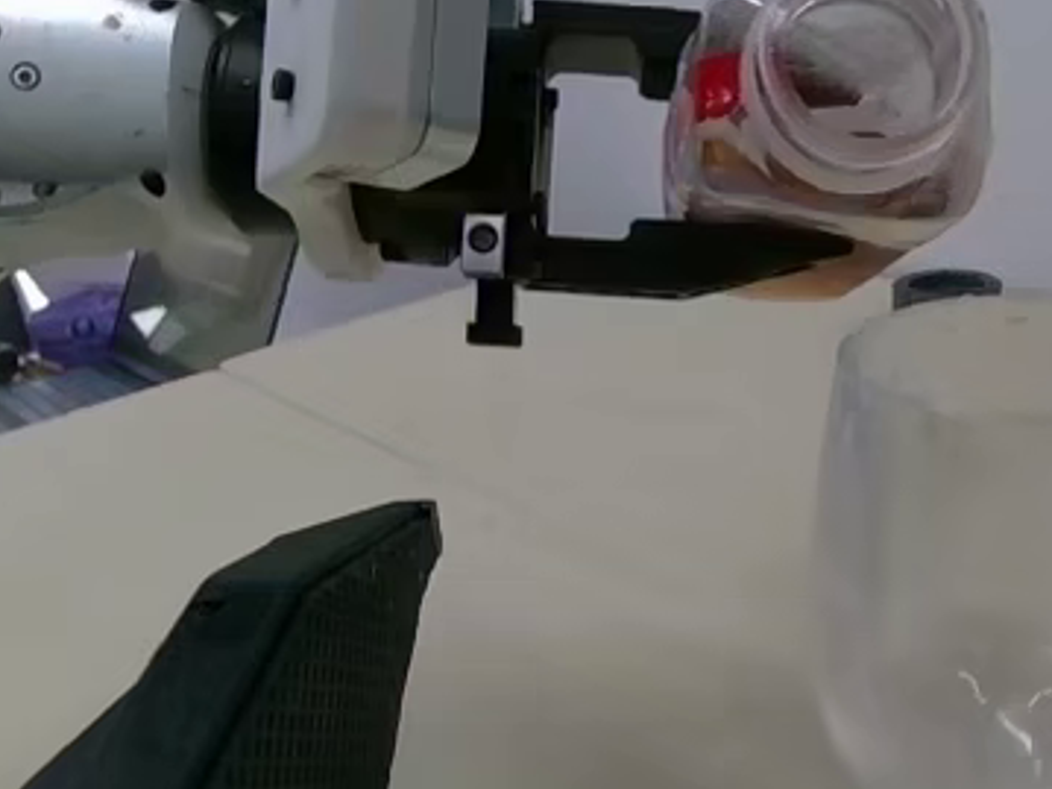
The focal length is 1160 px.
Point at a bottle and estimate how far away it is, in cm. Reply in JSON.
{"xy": [830, 104], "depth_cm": 21.2}
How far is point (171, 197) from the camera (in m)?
0.251
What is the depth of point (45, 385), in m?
0.946
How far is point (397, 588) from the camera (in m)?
0.093
